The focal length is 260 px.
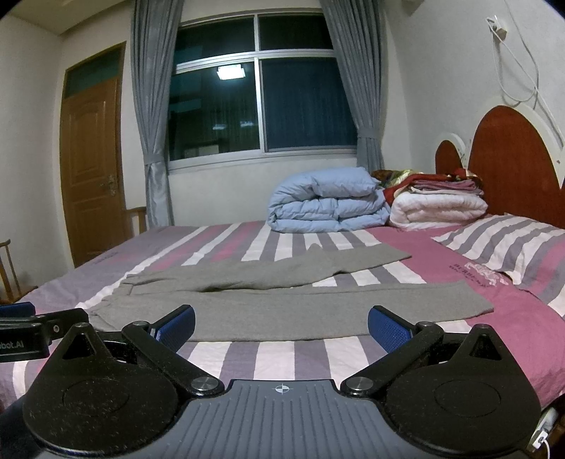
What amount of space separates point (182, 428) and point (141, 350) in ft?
0.12

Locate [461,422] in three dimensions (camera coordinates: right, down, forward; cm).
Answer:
(3.8, 3.7, 3.6)

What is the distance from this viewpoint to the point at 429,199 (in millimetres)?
1026

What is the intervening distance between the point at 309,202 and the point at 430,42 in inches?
60.73

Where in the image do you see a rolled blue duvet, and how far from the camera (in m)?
(328, 205), 1.143 m

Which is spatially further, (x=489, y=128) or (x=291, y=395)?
(x=489, y=128)

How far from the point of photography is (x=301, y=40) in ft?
5.94

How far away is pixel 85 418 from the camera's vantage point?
3.5 centimetres

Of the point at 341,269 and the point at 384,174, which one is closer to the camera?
the point at 341,269

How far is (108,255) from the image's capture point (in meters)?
1.02

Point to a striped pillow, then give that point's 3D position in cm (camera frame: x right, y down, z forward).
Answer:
(508,243), at (67.4, -0.5, 56.8)

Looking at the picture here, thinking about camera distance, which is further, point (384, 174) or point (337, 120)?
point (337, 120)

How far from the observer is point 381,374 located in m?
0.06

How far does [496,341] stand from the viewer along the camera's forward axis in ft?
0.20

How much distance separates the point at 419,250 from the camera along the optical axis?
792mm

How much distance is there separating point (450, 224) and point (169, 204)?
2.01 metres

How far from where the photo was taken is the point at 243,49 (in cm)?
183.3

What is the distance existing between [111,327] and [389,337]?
53.0cm

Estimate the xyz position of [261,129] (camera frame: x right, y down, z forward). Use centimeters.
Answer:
(-16.0, -94.4, 201.1)

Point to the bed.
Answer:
[247,356]
